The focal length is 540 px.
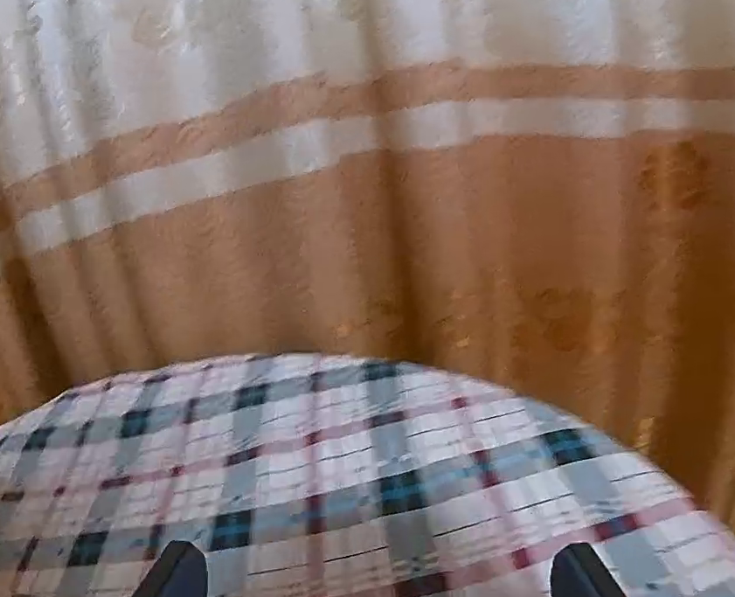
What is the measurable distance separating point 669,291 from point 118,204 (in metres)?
0.55

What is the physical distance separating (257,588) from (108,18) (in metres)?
0.39

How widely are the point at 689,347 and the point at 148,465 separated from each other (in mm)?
559

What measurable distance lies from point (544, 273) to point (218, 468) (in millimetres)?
364

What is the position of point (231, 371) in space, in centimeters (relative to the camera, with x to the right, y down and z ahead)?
(-9.6, 4.9, 36.6)

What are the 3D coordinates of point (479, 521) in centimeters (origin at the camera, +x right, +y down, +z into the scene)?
(4.7, 9.1, 20.4)

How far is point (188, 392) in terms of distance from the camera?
13.60 inches

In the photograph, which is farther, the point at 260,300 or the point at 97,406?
the point at 260,300

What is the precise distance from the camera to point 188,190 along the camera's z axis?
0.39 m

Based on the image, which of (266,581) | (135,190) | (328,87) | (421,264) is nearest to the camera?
(266,581)

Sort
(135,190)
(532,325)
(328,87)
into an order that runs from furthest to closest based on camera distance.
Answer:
1. (532,325)
2. (135,190)
3. (328,87)

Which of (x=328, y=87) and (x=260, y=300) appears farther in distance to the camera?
(x=260, y=300)

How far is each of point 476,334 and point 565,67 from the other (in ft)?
0.83

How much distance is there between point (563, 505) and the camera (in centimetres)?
20.0

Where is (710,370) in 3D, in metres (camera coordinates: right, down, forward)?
(0.378, 0.062, 0.504)

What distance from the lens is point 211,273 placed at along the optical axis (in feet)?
1.34

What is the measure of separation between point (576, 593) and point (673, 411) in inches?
23.22

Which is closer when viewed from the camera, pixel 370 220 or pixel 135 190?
pixel 135 190

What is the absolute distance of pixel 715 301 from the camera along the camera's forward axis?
0.48 m

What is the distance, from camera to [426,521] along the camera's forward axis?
0.21m

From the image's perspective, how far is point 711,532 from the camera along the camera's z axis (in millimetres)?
166

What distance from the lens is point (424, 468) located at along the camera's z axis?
243 millimetres

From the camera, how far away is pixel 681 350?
1.793ft
